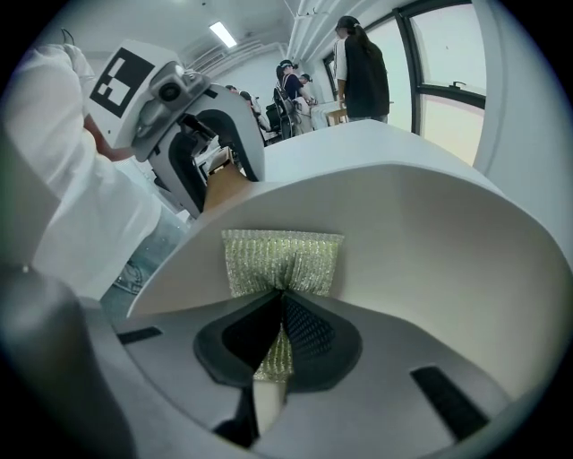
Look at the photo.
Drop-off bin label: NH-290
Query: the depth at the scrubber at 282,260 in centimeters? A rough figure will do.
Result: 12
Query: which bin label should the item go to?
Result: It should go to the bin labelled NH-290.
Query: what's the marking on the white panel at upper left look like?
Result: It's a black square with a blocky white pattern inside, like a fiducial marker.
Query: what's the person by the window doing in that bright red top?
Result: The top isn't red, it's dark with a white sleeve, and the person is just standing there facing away.
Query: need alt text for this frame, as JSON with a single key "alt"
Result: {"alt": "Wrist camera view of a gripper holding a shiny mesh-like item over a white surface, with people standing in the background"}
